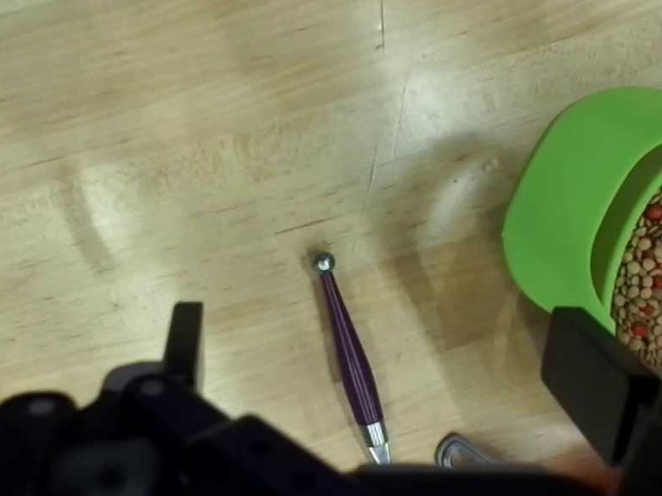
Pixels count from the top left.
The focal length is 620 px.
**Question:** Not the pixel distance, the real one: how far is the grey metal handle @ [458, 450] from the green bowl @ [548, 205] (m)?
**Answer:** 0.143

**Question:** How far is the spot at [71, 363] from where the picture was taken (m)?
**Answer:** 0.285

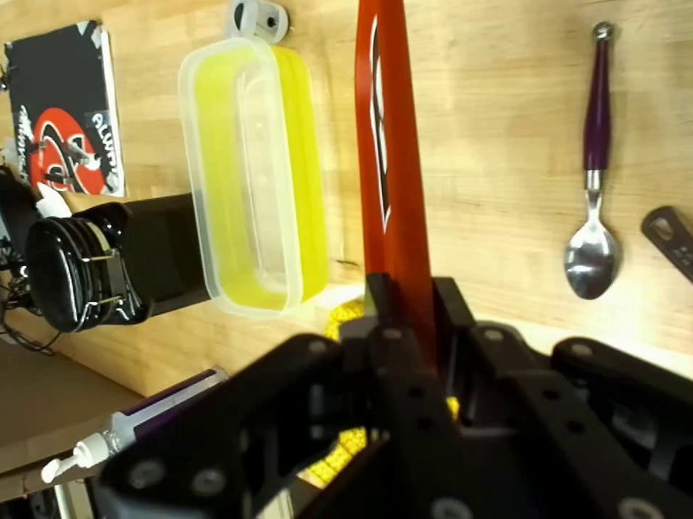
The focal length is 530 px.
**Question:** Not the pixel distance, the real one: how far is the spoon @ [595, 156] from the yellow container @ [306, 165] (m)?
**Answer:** 0.214

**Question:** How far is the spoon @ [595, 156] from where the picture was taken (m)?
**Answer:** 0.333

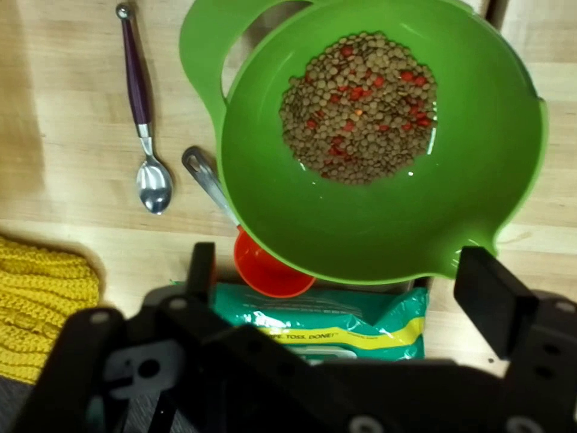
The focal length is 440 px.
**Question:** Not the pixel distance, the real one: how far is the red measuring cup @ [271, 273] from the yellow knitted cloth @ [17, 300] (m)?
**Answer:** 0.277

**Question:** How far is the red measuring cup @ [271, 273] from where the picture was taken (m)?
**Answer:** 0.395

